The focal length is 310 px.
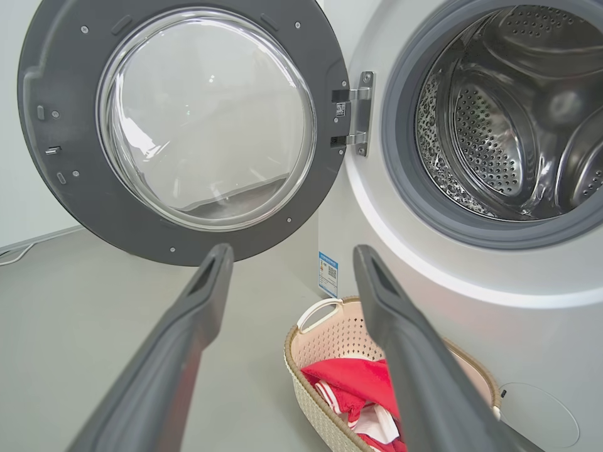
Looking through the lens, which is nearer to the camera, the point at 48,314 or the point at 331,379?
the point at 331,379

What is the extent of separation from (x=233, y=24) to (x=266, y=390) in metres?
0.59

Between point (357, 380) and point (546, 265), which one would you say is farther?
point (357, 380)

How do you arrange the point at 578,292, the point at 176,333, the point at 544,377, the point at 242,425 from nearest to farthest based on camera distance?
the point at 176,333 < the point at 578,292 < the point at 544,377 < the point at 242,425

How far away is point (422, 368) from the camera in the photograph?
6.6 centimetres

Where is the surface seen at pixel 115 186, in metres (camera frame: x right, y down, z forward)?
(-0.245, -0.052, 0.385)

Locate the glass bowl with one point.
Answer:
[205,118]

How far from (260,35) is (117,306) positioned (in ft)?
2.35

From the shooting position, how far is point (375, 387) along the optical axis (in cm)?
48.0

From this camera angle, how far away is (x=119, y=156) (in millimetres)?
367

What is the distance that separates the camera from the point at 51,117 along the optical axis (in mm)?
322

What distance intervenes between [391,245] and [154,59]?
45.6cm

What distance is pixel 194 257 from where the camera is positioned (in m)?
0.49

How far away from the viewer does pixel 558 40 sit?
1.846ft

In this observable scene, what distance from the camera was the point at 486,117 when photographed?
71.7cm

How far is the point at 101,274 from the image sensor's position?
0.86 metres

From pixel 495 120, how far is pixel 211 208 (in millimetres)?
658

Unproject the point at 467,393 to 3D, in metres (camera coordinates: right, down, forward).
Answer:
(0.032, 0.032, 0.060)
